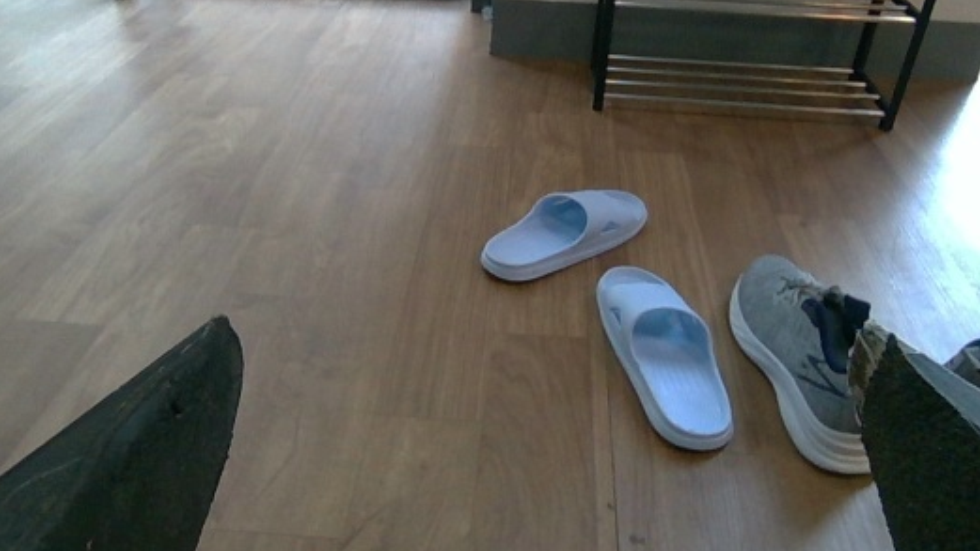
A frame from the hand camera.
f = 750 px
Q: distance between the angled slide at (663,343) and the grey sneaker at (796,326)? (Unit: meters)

The distance is about 0.142 m.

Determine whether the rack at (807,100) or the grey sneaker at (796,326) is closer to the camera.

The grey sneaker, it seems.

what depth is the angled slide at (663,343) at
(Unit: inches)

30.4 in.

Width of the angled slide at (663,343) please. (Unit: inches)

Around 3.8 in, I'd say.

